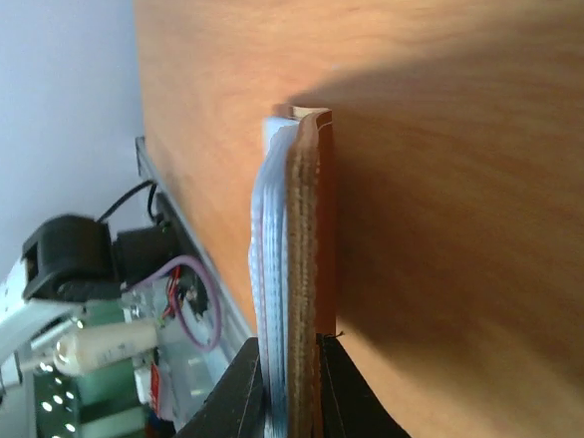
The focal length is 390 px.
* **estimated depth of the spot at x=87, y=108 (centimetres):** 62.7
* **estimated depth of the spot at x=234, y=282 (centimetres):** 30.3
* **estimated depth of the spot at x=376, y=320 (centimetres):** 14.9
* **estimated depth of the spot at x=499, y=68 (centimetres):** 9.1
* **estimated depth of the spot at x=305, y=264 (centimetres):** 6.5
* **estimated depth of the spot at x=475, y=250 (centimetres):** 10.5
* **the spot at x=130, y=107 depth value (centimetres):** 65.7
